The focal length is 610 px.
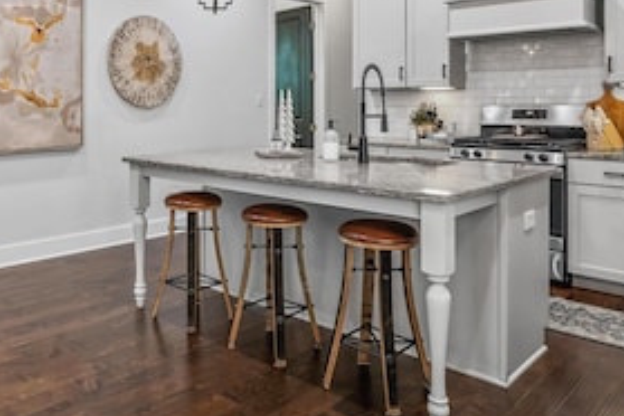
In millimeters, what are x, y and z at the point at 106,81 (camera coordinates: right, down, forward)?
(-1666, -1018, 4599)

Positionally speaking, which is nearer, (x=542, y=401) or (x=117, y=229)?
(x=542, y=401)

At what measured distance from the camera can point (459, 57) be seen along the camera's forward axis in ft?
16.6

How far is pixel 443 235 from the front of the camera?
231cm

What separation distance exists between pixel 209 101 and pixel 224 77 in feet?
1.03

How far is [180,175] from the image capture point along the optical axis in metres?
3.18

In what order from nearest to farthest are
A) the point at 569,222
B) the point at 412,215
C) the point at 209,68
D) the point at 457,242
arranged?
the point at 412,215 < the point at 457,242 < the point at 569,222 < the point at 209,68

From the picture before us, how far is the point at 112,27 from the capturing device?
4578 mm

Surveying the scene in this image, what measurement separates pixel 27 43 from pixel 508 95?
3.68 meters

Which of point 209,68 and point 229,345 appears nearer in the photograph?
point 229,345

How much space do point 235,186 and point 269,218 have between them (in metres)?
0.24

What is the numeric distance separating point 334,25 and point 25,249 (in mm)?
4298

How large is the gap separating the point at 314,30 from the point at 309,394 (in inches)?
194

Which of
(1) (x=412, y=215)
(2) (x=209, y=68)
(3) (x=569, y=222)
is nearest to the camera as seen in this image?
(1) (x=412, y=215)

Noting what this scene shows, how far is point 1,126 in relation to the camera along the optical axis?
12.8ft

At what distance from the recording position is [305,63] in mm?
7534

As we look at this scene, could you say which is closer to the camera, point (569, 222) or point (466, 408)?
point (466, 408)

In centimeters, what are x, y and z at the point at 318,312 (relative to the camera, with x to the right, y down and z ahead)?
(0, 52, 339)

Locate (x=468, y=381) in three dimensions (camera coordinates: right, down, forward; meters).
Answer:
(0.63, 0.70, 2.92)

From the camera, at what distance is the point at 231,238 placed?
3.61m

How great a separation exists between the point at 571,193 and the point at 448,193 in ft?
7.40

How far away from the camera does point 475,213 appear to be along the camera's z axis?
2809 millimetres

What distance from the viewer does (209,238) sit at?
12.5ft
